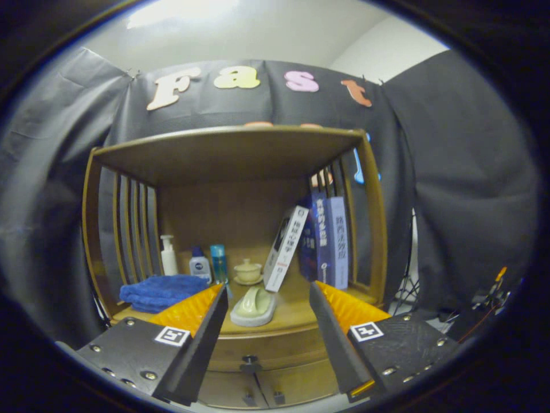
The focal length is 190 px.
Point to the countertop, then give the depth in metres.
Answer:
[298, 312], 0.307 metres

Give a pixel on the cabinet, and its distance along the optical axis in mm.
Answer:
(241, 172), 529 mm

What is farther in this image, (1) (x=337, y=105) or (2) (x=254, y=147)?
(1) (x=337, y=105)

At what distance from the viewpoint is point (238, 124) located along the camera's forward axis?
0.70 meters

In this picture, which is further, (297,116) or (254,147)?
(297,116)

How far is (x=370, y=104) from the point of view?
35.97 inches

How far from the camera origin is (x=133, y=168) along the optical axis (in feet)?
1.15

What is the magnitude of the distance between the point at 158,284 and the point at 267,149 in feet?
1.41

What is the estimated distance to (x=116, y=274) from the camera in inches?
19.93

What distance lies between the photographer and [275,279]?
428mm

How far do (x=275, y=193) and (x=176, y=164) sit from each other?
1.136 ft

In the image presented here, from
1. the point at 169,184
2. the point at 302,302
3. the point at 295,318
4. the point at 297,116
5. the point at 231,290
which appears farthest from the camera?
the point at 297,116

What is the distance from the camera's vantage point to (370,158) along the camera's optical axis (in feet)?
1.06

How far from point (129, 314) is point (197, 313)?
1.151 ft

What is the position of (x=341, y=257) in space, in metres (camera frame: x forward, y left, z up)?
(0.397, -0.153, -0.133)

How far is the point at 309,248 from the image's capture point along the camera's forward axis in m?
0.47

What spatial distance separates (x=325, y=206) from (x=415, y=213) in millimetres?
830

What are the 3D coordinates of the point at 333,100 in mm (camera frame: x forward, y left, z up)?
(835, -322, 670)

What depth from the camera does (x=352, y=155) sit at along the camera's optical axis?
0.78m

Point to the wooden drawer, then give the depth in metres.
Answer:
(264, 345), 0.223 metres
